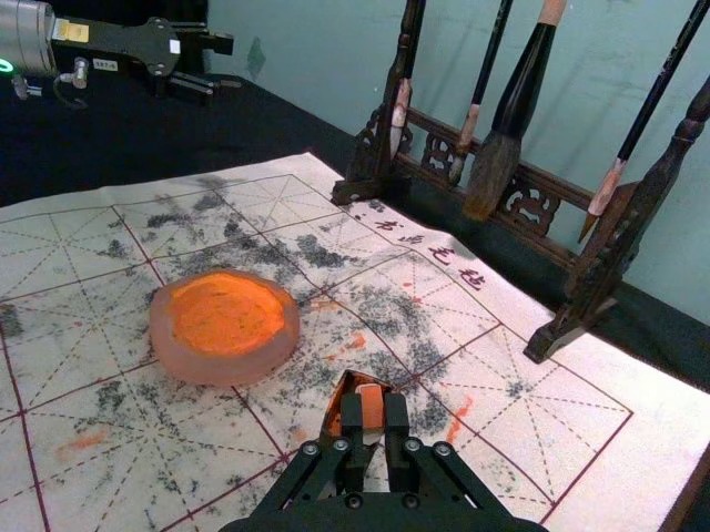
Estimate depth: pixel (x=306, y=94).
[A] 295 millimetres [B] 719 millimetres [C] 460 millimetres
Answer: [B] 719 millimetres
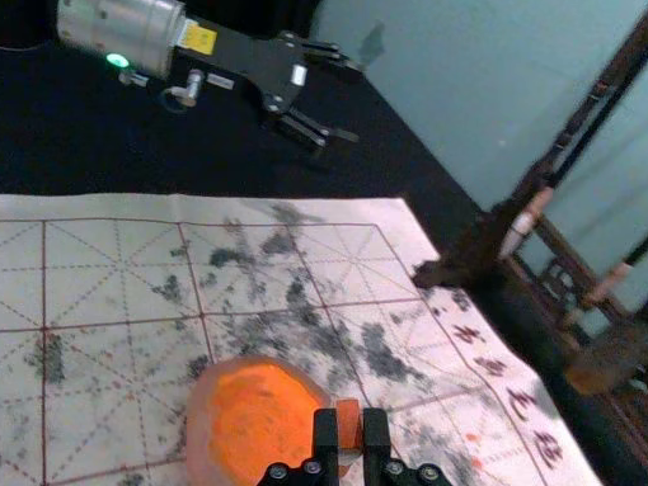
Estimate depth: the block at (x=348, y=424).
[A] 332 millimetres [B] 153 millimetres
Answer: [B] 153 millimetres
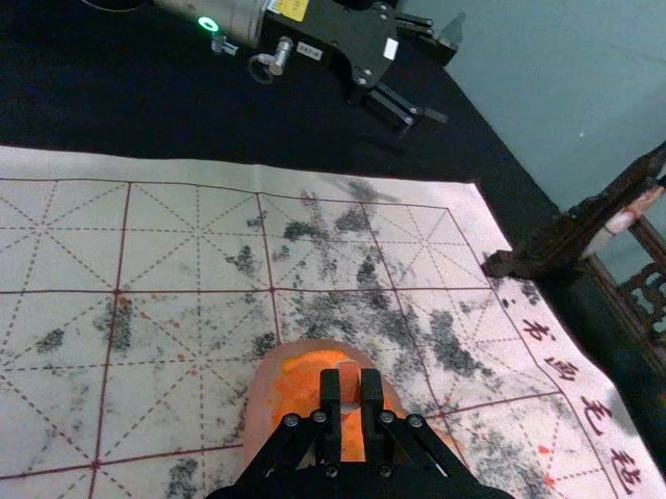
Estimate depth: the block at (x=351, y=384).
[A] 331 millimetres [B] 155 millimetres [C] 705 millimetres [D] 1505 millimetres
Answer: [B] 155 millimetres
